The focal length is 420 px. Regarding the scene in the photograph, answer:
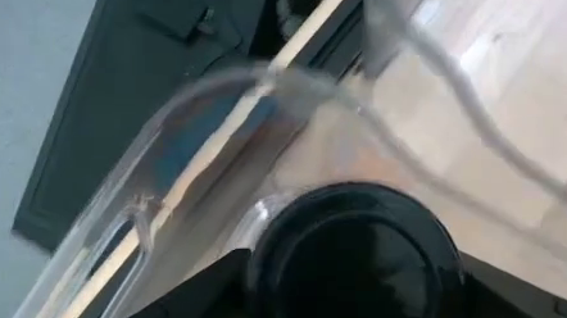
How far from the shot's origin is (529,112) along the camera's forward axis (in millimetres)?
182

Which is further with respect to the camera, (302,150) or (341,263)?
(302,150)

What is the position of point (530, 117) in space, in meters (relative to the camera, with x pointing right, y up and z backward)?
(0.111, 0.019, -0.182)

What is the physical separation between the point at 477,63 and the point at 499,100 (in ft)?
0.064

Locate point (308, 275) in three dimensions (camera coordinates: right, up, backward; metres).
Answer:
(0.005, -0.022, -0.076)

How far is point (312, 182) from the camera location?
0.182 meters

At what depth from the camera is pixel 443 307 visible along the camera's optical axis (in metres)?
0.074

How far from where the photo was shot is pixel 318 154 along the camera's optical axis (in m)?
0.184

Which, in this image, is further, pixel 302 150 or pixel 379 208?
pixel 302 150

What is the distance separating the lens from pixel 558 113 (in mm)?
182

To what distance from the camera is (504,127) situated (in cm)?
18.2

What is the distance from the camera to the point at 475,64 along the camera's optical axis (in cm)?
18.7

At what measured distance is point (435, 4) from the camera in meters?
0.193

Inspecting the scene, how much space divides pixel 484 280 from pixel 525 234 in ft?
0.379

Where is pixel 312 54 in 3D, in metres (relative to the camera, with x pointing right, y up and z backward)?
(0.012, 0.043, -0.174)

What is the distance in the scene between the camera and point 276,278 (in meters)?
0.077

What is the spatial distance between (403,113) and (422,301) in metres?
0.124

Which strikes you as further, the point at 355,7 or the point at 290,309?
the point at 355,7

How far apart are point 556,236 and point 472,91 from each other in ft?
0.240
